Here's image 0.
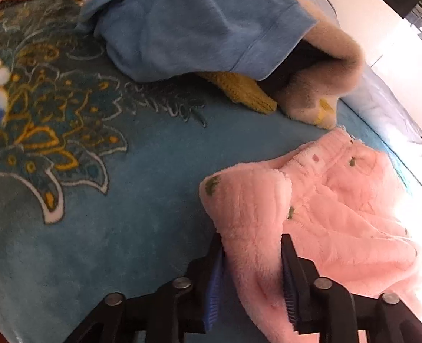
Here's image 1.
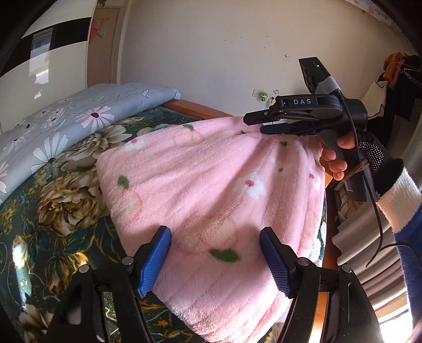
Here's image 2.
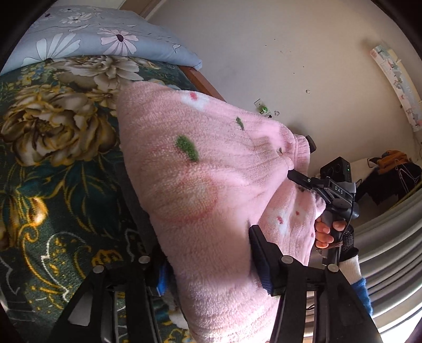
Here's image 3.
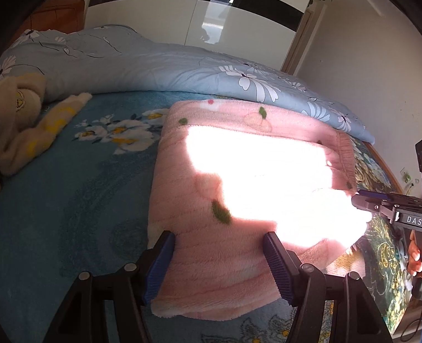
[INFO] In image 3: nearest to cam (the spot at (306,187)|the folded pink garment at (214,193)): the folded pink garment at (214,193)
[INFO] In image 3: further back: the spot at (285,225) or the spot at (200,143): the spot at (200,143)
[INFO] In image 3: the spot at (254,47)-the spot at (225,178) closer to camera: the spot at (225,178)
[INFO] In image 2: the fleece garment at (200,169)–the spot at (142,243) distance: 13.5 cm
